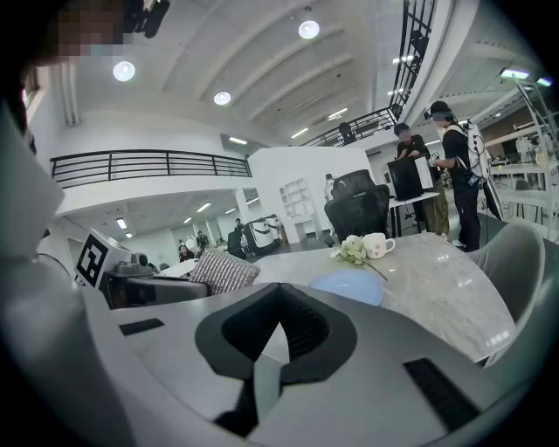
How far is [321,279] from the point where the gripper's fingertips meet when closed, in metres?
0.44

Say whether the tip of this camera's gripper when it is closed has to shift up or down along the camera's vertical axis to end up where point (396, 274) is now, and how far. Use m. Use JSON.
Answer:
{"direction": "down", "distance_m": 0.137}

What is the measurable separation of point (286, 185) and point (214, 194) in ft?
7.70

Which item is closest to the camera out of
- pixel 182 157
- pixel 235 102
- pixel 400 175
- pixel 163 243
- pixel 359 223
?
pixel 359 223

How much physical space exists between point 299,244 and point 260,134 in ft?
16.02

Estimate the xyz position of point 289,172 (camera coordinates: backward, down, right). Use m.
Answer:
(-4.067, -1.452, 0.259)

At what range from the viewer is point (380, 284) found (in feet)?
1.02

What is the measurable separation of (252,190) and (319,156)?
104.23 inches

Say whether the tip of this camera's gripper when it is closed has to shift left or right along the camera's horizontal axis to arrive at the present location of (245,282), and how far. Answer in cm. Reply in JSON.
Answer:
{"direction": "left", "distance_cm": 3.6}

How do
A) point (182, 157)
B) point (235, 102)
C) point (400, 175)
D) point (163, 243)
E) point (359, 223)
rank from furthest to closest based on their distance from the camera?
point (163, 243)
point (235, 102)
point (182, 157)
point (400, 175)
point (359, 223)

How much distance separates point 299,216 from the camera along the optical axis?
3991 millimetres

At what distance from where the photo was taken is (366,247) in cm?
51.3

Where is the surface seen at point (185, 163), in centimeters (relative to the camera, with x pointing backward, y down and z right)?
(-295.0, -146.0, -256.1)

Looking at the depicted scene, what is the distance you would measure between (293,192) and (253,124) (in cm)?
367.1

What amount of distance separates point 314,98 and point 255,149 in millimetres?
3304

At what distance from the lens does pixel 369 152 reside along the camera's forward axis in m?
3.87

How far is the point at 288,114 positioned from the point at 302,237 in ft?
17.11

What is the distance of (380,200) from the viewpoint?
85.0 centimetres

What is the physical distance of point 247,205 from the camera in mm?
4492

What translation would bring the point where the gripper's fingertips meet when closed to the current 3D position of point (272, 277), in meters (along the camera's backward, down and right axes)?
(-0.573, 0.266, -0.043)

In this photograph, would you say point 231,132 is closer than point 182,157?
No

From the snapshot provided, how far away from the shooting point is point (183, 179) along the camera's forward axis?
9.631 feet

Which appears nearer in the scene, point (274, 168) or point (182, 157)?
point (182, 157)

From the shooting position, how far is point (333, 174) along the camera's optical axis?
11.567ft

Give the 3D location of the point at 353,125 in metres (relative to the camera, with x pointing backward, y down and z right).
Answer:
(-4.088, -3.555, 2.747)

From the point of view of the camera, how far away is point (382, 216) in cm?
89.1

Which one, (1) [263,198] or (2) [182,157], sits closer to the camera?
(2) [182,157]
